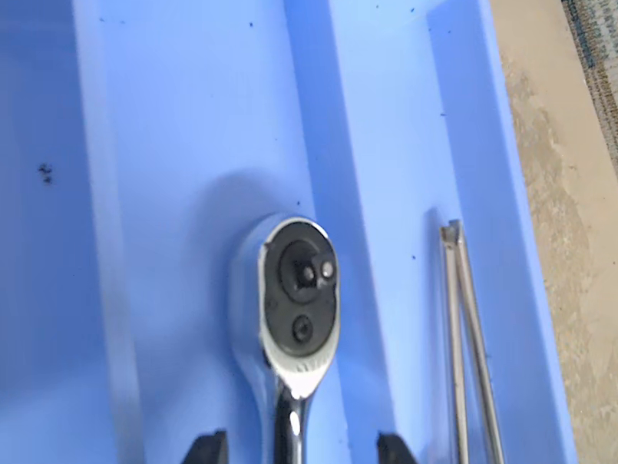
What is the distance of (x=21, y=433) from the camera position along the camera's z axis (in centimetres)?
12.7

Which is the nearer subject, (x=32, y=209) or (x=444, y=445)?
(x=32, y=209)

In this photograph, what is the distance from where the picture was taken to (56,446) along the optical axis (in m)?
0.131

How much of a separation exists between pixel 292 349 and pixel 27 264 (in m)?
0.071

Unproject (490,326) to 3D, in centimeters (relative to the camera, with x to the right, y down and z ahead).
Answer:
(5.6, 2.6, 16.6)

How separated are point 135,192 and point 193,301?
2.6cm

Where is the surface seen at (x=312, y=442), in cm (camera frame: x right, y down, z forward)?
(0.0, 4.7, 13.2)

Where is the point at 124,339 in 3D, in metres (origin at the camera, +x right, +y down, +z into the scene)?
(-0.032, 0.017, 0.090)

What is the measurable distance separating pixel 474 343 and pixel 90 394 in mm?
108

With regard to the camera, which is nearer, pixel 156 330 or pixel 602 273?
pixel 156 330

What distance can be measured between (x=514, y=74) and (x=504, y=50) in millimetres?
19

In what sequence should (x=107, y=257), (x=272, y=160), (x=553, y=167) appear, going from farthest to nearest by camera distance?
(x=553, y=167), (x=272, y=160), (x=107, y=257)

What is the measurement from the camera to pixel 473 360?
0.524 feet

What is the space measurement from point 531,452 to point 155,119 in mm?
140

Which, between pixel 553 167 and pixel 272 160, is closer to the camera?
pixel 272 160

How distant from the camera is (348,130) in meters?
0.131

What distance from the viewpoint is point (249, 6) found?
132mm

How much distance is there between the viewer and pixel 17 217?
0.129 metres

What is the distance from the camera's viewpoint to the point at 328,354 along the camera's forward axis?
0.391 feet

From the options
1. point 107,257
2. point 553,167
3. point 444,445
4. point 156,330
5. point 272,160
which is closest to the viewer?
point 107,257

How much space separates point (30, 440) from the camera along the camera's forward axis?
128 millimetres

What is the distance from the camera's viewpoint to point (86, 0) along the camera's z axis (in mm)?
90

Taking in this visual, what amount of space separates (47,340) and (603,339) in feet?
1.311
